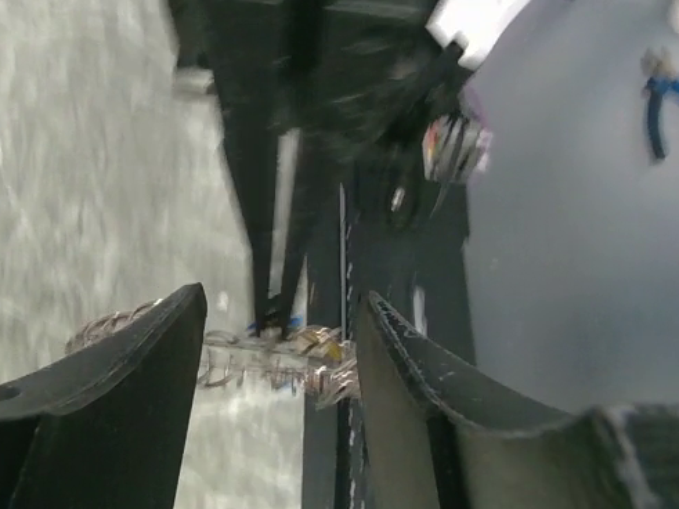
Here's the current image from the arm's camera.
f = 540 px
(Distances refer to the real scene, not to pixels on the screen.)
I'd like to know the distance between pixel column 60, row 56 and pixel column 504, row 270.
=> The 3D distance between pixel column 60, row 56 and pixel column 504, row 270 comes to 47.7 cm.
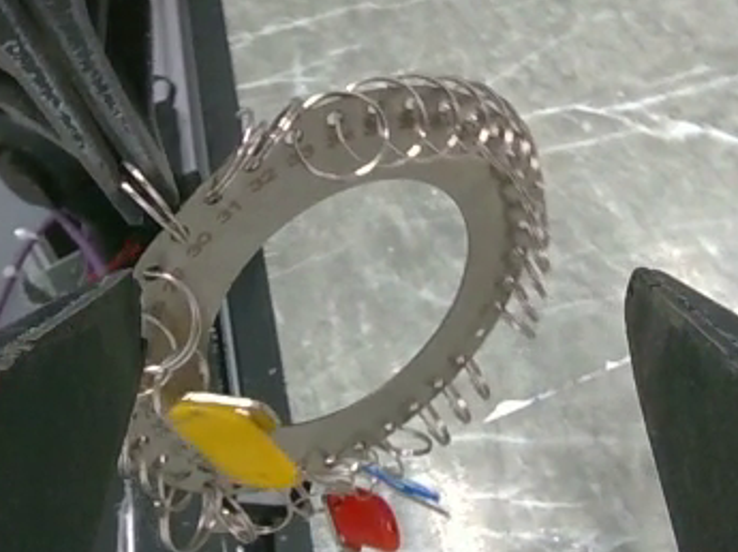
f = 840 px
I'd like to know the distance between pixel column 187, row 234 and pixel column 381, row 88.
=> The 3D distance between pixel column 187, row 234 and pixel column 381, row 88 comes to 5.7 cm.
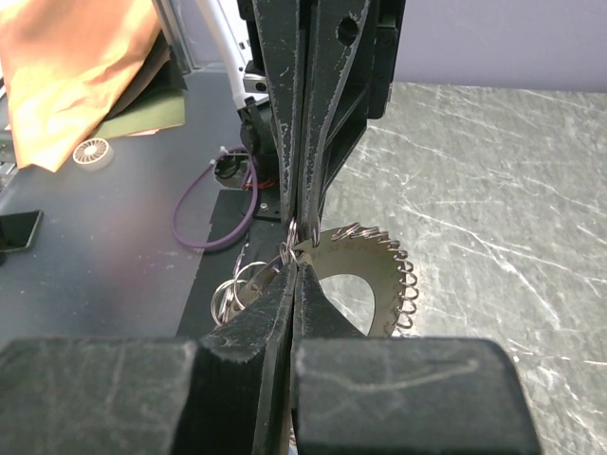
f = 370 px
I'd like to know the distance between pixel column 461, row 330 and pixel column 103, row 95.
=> The 3D distance between pixel column 461, row 330 and pixel column 103, row 95 comes to 73.8 cm.
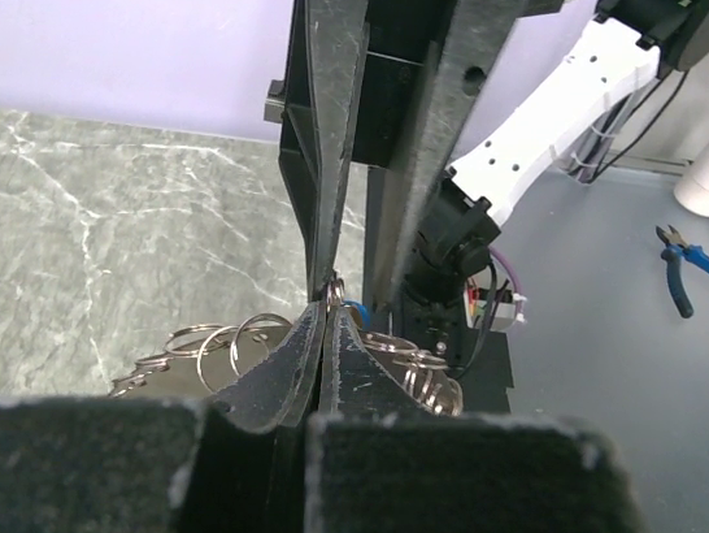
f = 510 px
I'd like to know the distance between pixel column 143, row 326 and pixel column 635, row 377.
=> The 3D distance between pixel column 143, row 326 and pixel column 635, row 377 comes to 51.9 cm.
